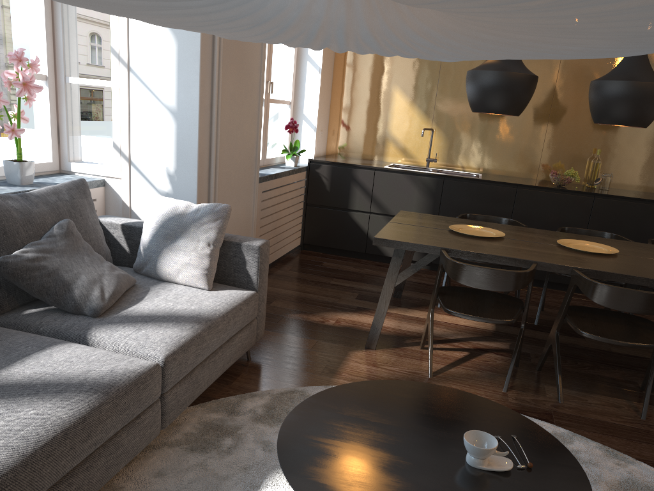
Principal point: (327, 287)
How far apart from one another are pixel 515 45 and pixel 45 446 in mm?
1511

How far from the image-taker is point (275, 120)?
693 inches

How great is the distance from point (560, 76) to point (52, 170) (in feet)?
14.4

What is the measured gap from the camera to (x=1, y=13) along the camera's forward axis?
155 ft

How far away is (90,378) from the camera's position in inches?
74.0

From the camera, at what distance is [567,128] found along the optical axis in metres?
5.29

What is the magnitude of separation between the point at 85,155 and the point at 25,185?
45864mm

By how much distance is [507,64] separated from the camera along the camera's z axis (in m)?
3.20

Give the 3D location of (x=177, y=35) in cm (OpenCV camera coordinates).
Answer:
(-83, -140, 313)

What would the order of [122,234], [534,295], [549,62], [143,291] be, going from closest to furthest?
[143,291]
[122,234]
[534,295]
[549,62]

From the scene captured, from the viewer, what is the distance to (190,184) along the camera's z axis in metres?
3.35

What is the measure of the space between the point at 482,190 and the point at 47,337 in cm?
386

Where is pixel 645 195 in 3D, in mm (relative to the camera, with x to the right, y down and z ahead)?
(2786, -810, 4941)

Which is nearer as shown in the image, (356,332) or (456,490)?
(456,490)

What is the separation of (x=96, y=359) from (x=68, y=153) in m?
2.02

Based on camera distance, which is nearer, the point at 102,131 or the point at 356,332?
the point at 356,332

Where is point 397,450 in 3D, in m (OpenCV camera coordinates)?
(0.19, 0.45, 1.56)

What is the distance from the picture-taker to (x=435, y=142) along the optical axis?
564 cm

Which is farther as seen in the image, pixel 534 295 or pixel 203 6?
pixel 534 295

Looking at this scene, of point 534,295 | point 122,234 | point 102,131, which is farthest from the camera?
point 102,131

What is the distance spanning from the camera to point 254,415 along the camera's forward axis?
8.32ft

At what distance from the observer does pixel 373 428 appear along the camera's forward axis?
1.66 meters

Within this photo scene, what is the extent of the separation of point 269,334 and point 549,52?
2862mm
